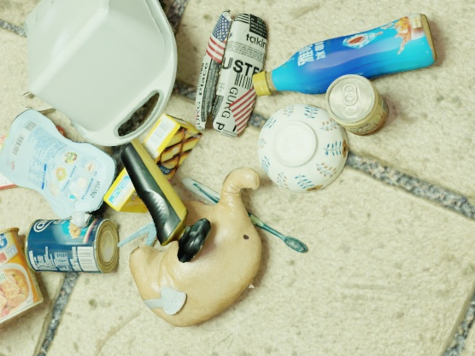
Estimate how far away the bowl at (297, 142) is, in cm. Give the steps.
Opposite edges: (257, 148), (348, 149)
Real size across the view ≈ 11.3 cm
Apparent size = √((348 − 257)² + (149 − 148)²) = 91 px
Focal length ≈ 780 px
Distance from the camera = focal length × real size / apparent size = 780 × 11.3 / 91 = 96.9 cm
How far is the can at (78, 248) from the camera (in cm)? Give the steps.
Opposite edges: (25, 246), (118, 247)
Real size across the view ≈ 12.8 cm
Apparent size = √((118 − 25)² + (247 − 246)²) = 93 px
Distance from the camera = focal length × real size / apparent size = 780 × 12.8 / 93 = 107.4 cm
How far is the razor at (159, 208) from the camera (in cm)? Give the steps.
Opposite edges: (119, 153), (202, 246)
Real size across the view ≈ 15.3 cm
Apparent size = √((202 − 119)² + (246 − 153)²) = 125 px
Distance from the camera = focal length × real size / apparent size = 780 × 15.3 / 125 = 95.5 cm
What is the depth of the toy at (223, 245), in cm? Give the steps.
Opposite edges: (137, 288), (260, 176)
Real size across the view ≈ 21.2 cm
Apparent size = √((260 − 137)² + (288 − 176)²) = 166 px
Distance from the camera = focal length × real size / apparent size = 780 × 21.2 / 166 = 99.6 cm
